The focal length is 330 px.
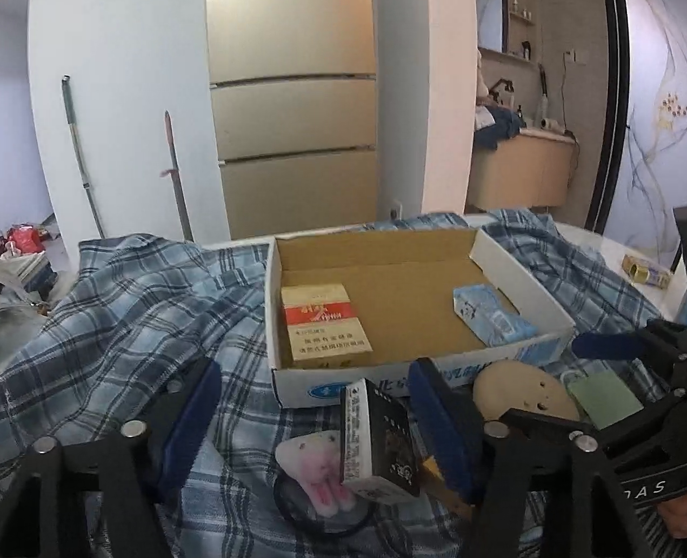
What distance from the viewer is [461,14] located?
0.934 metres

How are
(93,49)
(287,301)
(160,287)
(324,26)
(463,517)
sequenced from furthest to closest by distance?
(93,49) > (324,26) > (160,287) > (287,301) > (463,517)

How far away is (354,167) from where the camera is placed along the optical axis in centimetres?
107.1

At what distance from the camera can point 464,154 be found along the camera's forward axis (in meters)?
1.276

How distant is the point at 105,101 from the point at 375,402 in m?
1.607

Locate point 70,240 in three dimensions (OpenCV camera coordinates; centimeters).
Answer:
(-139.6, -19.9, 127.6)

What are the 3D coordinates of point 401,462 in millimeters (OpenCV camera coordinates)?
(31, 94, 151)

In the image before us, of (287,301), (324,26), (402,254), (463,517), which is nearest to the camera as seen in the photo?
(463,517)

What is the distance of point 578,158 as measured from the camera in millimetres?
1444

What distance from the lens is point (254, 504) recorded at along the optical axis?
13.8 centimetres

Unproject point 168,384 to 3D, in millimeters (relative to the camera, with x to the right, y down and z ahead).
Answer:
(-119, 74, 198)

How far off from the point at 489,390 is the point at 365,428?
8.5 cm

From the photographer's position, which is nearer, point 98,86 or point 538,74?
point 98,86

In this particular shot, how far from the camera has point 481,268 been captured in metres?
0.369

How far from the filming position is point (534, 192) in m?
1.506

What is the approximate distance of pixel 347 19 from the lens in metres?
0.803

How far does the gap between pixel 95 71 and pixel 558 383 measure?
68.61 inches

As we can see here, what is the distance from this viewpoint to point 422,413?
0.323ft

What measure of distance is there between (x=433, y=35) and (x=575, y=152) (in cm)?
109.0

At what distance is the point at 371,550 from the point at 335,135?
105.9cm

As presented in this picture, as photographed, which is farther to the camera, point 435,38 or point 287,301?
point 435,38

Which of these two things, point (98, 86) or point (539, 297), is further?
point (98, 86)

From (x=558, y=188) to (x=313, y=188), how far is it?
1.428 m
